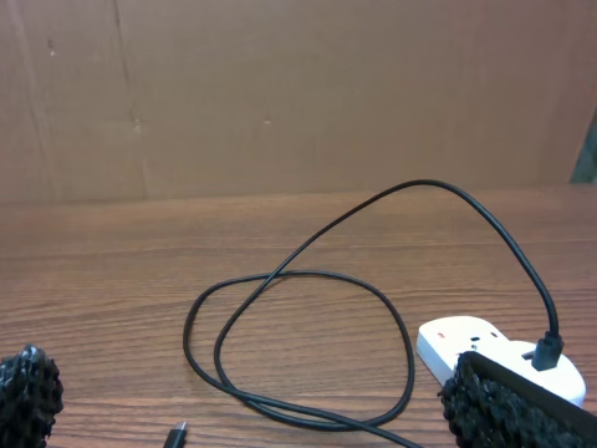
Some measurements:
Operator: Work out how much farther point x=559, y=57 lies from the camera than point x=31, y=269 does. Answer in cm. Format: JSON
Robot: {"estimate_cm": 15.0}
Operator: Work out how much farther point x=536, y=233 lies from the camera than point x=248, y=400 does. Answer in cm. Format: JSON
Robot: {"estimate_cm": 24.5}
Operator: Work out how much farther point x=98, y=138 lies from the camera than point x=158, y=252 does. Answer in cm. Format: JSON
Robot: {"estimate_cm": 9.2}
Operator: From the camera, how far is point x=331, y=293 in cm? Format: JSON
Robot: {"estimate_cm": 42.2}
Operator: What is the distance between point x=31, y=269 and point x=158, y=252, measured point to point in cm? Format: JSON
Robot: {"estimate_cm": 14.8}
